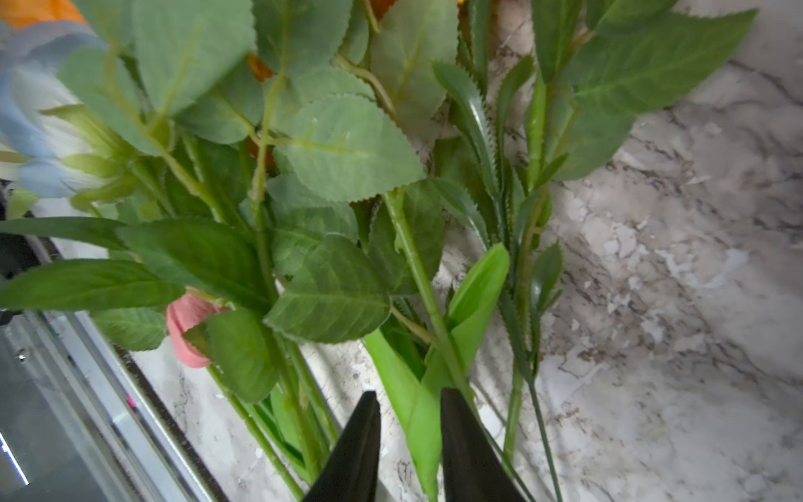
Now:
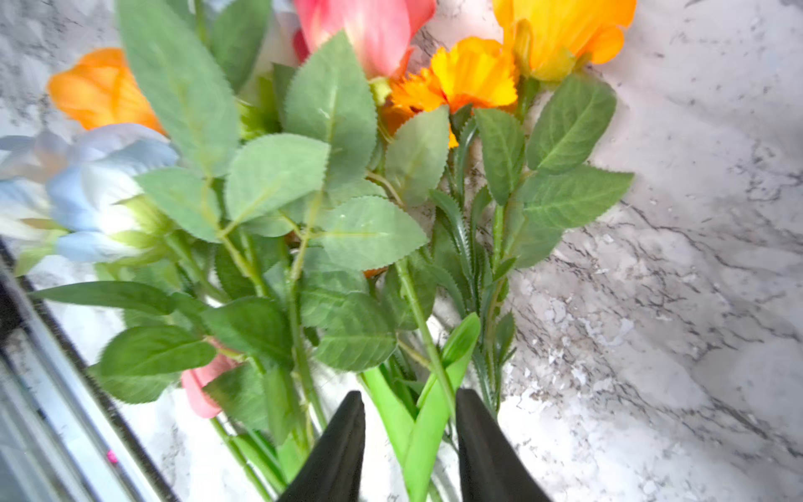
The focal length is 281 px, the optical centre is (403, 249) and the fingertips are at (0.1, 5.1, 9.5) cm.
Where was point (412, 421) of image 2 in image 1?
[416, 382]
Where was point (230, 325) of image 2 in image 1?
[162, 249]
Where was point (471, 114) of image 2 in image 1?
out of view
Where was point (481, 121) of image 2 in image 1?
out of view
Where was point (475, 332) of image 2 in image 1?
[502, 271]
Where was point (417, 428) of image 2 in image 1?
[421, 391]
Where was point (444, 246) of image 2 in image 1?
[459, 153]
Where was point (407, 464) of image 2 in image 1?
[411, 432]
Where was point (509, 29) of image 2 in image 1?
out of view
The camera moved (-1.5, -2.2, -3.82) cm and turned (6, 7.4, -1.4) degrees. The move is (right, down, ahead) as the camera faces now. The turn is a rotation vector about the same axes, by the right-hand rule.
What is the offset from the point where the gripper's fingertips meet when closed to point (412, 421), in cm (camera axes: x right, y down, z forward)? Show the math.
Same point in image 1: (416, 382)
Lens distortion: small
With the camera's turn undone = (416, 382) rotated by (-6, -7.4, 1.4) degrees = (375, 420)
Parallax in x = 375 - 412 = -37 px
Pixels from centre = 375 - 403 = -28 px
Depth = (focal length · move right - pixels from centre · move ahead) / parallax = (281 · (-1.5) - (-28) · (-3.82)) / (-37) = (-421.5 - 106.96) / (-37) = -528.46 / (-37) = 14.3 cm
Right of the camera ≈ 0.5 cm
Down from the camera ≈ 8.2 cm
Offset = (right, down, depth) - fingertips = (0.5, 8.2, 14.3) - (0.1, 5.1, 9.5) = (0.4, 3.1, 4.8) cm
Would the fingertips close on that exact spot? no
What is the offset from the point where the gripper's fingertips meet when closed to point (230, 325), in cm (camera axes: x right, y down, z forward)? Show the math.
Same point in image 1: (162, 249)
Lens distortion: small
With the camera's turn undone = (162, 249) rotated by (-6, -7.4, 1.4) degrees = (89, 273)
Parallax in x = 89 - 230 = -141 px
Pixels from centre = 89 - 403 = -314 px
Depth = (focal length · move right - pixels from centre · move ahead) / parallax = (281 · (-1.5) - (-314) · (-3.82)) / (-141) = (-421.5 - 1199.48) / (-141) = -1620.98 / (-141) = 11.5 cm
Right of the camera ≈ -7.1 cm
Down from the camera ≈ 2.9 cm
Offset = (right, down, depth) - fingertips = (-7.1, 2.9, 11.5) - (0.1, 5.1, 9.5) = (-7.2, -2.2, 2.0) cm
Would the fingertips close on that exact spot? no
